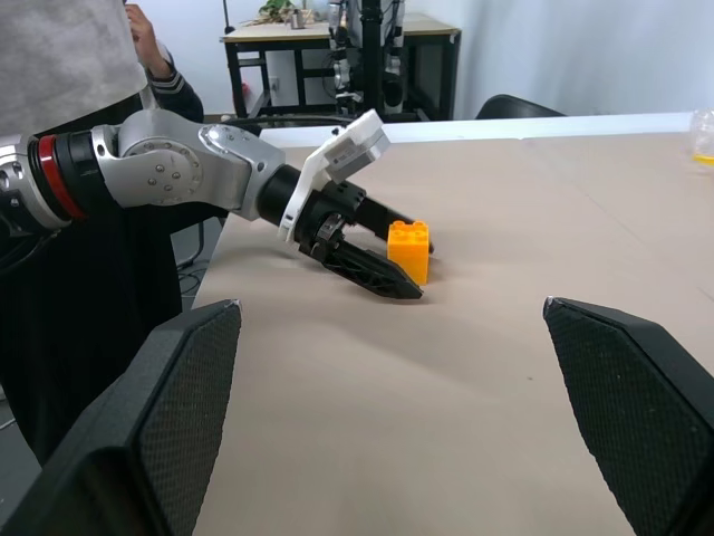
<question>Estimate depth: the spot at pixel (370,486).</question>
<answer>approx. 0.203 m</answer>
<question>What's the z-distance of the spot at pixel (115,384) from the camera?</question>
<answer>approx. 0.065 m</answer>
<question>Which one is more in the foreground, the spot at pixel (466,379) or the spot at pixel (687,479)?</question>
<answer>the spot at pixel (687,479)</answer>
